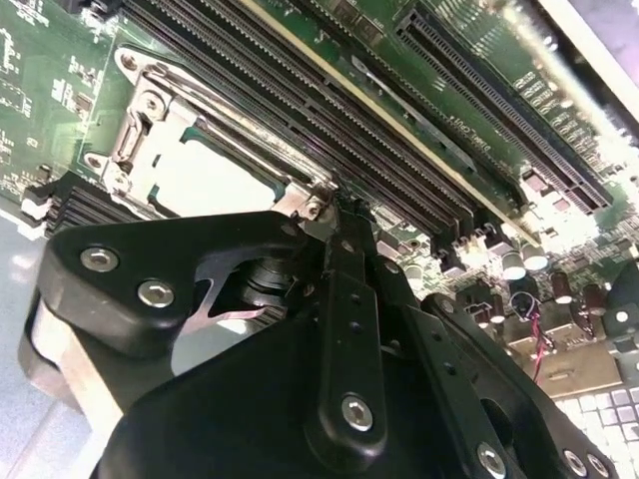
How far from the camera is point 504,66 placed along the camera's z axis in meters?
0.11

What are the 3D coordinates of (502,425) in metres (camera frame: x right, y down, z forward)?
(0.042, 0.043, 0.090)

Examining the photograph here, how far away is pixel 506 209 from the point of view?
13.5 cm

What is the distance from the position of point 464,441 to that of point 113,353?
61 mm

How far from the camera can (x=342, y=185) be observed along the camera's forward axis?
15.5cm

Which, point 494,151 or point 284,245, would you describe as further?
point 494,151

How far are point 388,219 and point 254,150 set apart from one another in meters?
0.06

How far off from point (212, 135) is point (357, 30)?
0.06m

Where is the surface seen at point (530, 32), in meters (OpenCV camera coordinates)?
(0.056, -0.054, 0.102)

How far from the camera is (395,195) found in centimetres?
14.9

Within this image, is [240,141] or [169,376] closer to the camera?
[169,376]

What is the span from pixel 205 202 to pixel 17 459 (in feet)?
0.42

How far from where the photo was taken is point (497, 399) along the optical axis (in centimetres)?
9.4

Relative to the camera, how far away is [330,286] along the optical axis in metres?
0.09

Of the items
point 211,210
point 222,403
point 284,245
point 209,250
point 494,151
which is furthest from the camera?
point 211,210

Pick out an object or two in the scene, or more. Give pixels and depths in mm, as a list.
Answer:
- cpu cover [151,120]: 141 mm

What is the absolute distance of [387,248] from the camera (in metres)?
0.17

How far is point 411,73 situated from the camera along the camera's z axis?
117 millimetres
